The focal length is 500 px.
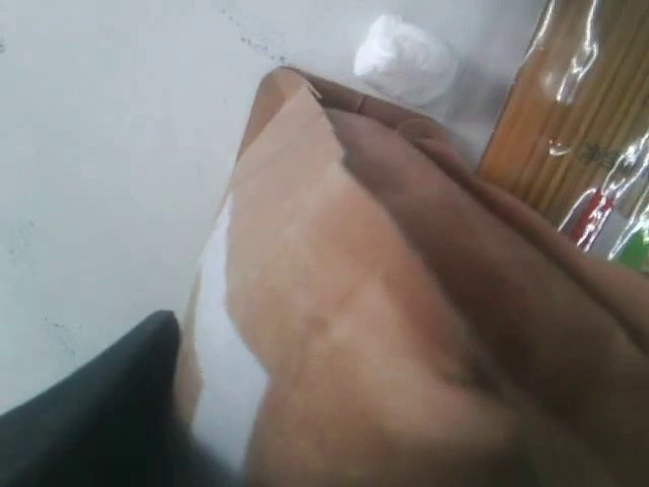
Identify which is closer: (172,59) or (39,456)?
(39,456)

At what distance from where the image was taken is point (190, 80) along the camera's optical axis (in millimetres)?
154

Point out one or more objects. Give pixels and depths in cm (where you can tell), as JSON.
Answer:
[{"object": "pouch", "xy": [406, 305]}, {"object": "long spaghetti pack", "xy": [568, 113], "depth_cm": 15.4}]

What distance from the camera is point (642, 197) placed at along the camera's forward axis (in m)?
0.165

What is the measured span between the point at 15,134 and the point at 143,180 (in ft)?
0.129

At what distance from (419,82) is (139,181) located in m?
0.096

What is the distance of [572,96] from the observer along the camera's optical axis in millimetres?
152

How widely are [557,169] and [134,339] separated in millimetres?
134

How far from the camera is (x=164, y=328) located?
4.12 inches

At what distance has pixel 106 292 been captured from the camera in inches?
7.02

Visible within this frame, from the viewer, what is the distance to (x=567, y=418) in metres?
0.081

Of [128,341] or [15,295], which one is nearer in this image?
[128,341]

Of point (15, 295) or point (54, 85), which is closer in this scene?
point (54, 85)

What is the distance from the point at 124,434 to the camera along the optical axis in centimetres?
7.8

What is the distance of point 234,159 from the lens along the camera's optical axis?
164 mm

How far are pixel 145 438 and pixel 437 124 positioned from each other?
0.123m

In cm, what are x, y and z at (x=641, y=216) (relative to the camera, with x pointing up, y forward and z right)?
(0.2, 16.7, 10.5)

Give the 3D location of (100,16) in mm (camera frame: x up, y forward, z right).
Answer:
(59, 145, -64)
